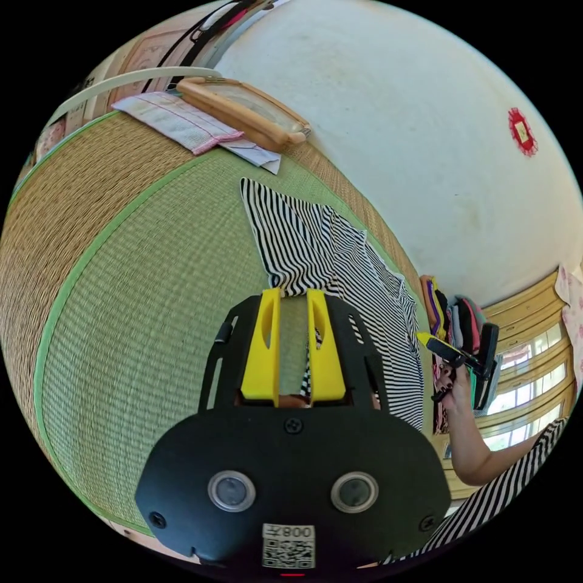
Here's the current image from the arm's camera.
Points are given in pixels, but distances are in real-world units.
Prompt: Measure how far the point at column 401, row 238 and the point at column 163, row 348 are from each other.
Response: approx. 1.067 m

Prompt: What's the depth to the point at column 401, row 238?
Response: approx. 0.814 m

Prompt: How far is the point at column 157, row 374 from me, looking through this camera?
Response: approx. 0.104 m

Prompt: The point at column 339, row 364 — depth?
Response: approx. 0.072 m

Prompt: How much further from the camera does the point at column 424, row 285 appear to be than the point at column 186, row 355?
Response: approx. 0.796 m

Prompt: How far from the point at column 330, row 395 is the point at column 339, row 364?
Response: approx. 0.015 m

